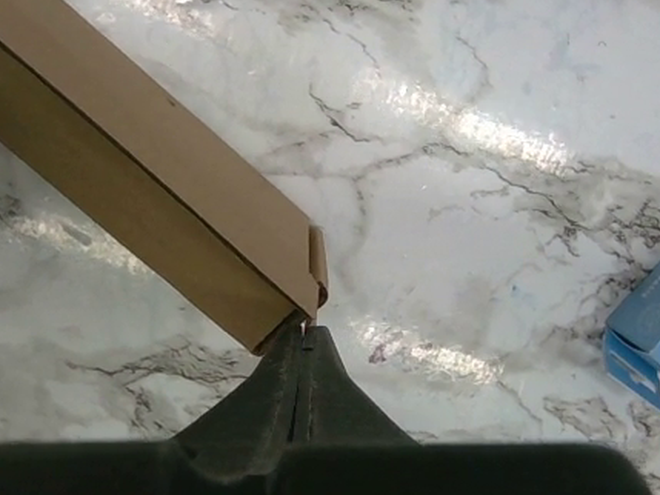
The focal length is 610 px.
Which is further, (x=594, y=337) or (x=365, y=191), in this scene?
(x=594, y=337)

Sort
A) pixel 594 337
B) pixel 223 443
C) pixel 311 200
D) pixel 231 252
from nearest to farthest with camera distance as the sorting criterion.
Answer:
pixel 223 443
pixel 231 252
pixel 311 200
pixel 594 337

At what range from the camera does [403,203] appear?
0.797ft

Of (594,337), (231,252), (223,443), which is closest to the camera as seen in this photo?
(223,443)

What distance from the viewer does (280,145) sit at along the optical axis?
23.4cm

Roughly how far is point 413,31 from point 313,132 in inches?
2.11

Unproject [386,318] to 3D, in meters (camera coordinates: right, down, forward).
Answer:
(0.024, 0.030, 0.252)

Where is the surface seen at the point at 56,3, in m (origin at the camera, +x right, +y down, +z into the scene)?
(-0.091, -0.081, 0.201)

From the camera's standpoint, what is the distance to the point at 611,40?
23.8cm

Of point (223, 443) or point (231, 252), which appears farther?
point (231, 252)

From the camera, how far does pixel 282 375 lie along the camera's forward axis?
10.8 cm

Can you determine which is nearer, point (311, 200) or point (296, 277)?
point (296, 277)

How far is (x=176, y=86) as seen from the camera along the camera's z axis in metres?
0.23

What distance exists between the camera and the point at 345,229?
0.796 feet

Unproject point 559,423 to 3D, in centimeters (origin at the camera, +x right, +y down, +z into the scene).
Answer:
(10.4, 8.0, 27.0)

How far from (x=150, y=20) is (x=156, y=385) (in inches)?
5.60

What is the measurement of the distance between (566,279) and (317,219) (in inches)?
4.32

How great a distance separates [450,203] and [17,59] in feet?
0.54

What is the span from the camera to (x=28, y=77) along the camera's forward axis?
14.3 cm

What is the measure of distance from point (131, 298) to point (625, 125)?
21.1cm

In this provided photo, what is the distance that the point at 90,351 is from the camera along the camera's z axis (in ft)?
0.80

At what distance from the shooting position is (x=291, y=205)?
0.730 ft

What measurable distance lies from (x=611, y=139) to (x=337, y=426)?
209mm
